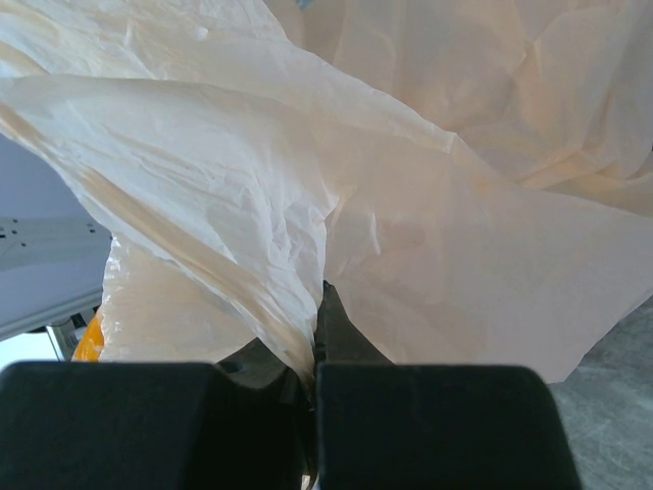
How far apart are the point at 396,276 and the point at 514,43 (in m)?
0.128

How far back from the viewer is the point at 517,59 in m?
0.196

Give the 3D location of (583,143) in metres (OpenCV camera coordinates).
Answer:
(0.122, -0.049, 0.195)

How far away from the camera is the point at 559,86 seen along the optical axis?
19.3 centimetres

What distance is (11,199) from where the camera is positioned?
2.552ft

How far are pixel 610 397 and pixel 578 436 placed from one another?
0.041 metres

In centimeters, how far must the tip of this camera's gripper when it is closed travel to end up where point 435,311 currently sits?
8.2

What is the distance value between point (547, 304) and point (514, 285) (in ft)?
0.063

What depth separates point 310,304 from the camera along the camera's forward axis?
11.9 centimetres

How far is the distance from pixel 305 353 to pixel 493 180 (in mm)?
157

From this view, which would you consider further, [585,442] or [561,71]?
[585,442]

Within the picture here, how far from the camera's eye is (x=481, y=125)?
20.9cm

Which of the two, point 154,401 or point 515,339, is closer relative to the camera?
point 154,401

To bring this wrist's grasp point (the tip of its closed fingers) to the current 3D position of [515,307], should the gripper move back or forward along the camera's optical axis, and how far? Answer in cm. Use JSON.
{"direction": "forward", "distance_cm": 5.7}

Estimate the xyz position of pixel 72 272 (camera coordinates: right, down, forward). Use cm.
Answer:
(-60.6, 6.7, 92.1)

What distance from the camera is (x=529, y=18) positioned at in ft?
0.620

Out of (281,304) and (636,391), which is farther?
(636,391)

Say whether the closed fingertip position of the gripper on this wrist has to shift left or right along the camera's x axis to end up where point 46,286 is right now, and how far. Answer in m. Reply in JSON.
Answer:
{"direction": "left", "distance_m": 0.645}

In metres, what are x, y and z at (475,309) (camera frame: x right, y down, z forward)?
(0.073, 0.034, 0.207)

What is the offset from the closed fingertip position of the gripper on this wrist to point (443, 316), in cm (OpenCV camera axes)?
(6.1, 1.9, 5.6)

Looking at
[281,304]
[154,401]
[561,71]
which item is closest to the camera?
[154,401]

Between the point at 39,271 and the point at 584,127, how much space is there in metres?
1.036

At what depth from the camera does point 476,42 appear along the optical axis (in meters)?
0.199

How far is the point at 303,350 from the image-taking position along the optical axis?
0.085m

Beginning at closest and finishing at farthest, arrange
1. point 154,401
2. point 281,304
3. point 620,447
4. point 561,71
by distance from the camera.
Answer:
point 154,401 < point 281,304 < point 561,71 < point 620,447

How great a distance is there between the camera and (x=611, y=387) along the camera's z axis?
21.2cm

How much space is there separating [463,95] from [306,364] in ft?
0.587
